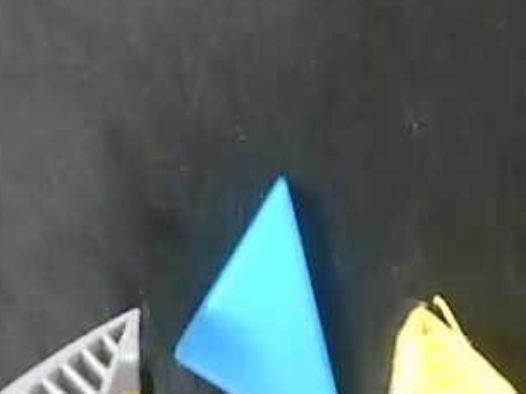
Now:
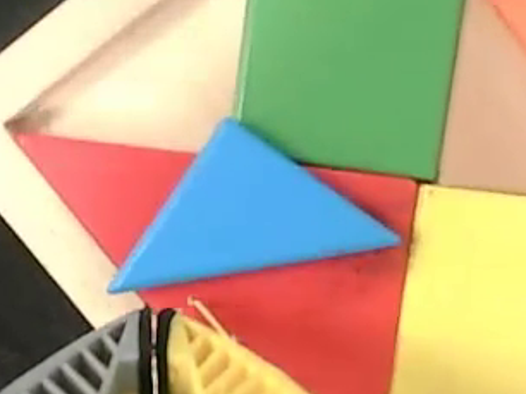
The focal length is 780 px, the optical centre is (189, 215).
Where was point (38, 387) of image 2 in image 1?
on the gripper
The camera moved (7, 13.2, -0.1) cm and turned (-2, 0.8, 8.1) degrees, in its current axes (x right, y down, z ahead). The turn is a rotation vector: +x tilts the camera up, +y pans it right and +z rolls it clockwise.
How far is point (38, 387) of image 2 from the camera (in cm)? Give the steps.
Same point in image 1: it moves with the camera, so can't triangulate
Depth ≈ 10.7 cm
